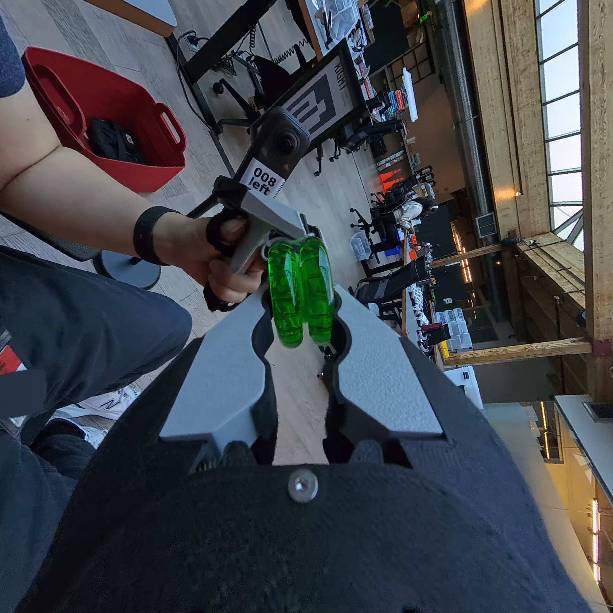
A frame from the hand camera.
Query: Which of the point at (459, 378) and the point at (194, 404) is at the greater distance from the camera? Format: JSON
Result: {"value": "point at (459, 378)"}
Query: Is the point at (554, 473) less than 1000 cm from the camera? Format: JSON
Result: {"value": true}
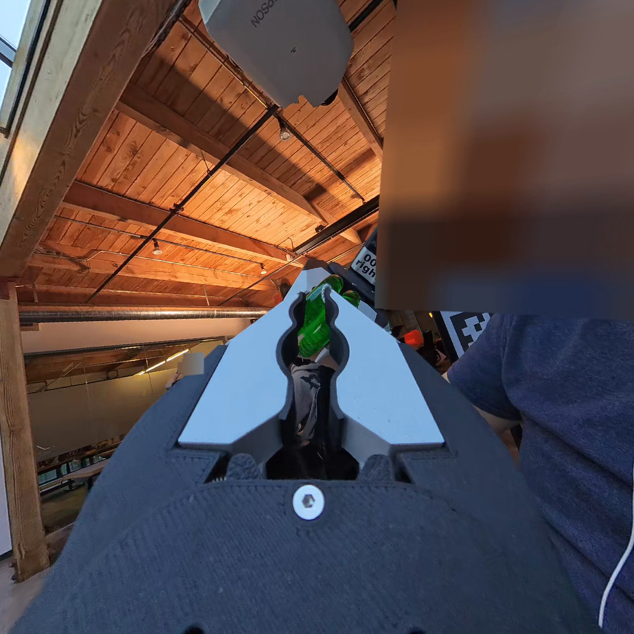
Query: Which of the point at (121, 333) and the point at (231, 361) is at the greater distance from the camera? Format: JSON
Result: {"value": "point at (121, 333)"}
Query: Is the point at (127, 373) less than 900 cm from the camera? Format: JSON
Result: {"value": true}
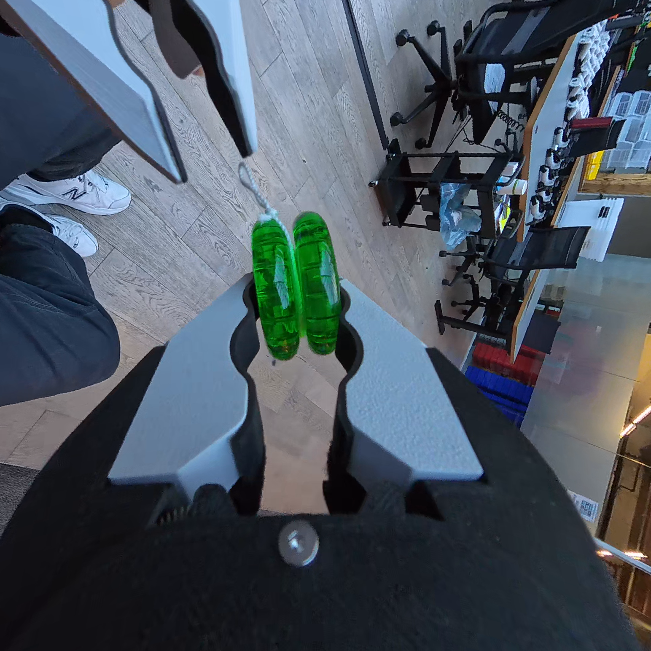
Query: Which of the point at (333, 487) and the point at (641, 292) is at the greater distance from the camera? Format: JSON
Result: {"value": "point at (641, 292)"}
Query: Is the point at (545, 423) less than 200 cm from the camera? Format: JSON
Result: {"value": false}
